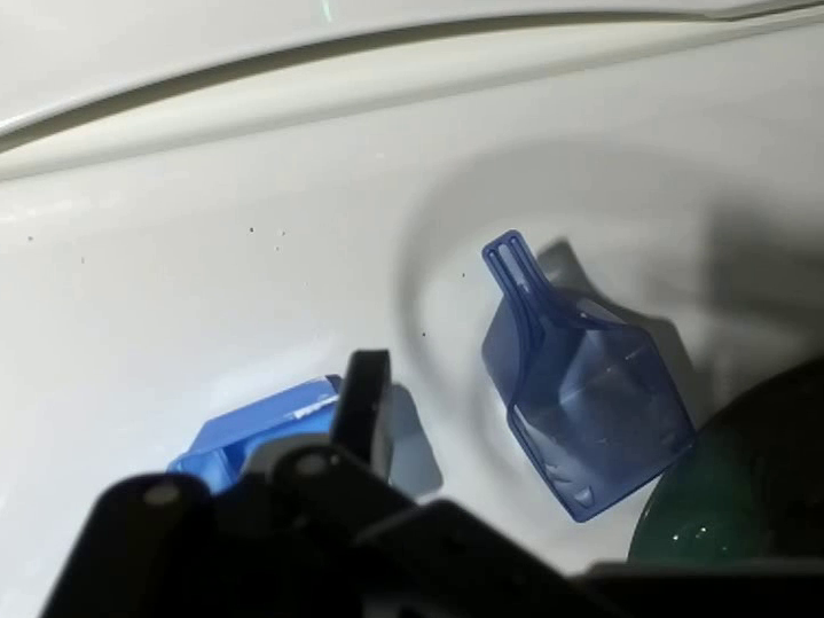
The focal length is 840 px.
The translucent blue scoop near column 577, row 368 has a width of 0.058 m.
The translucent blue scoop near column 577, row 368 is at a depth of 0.329 m.
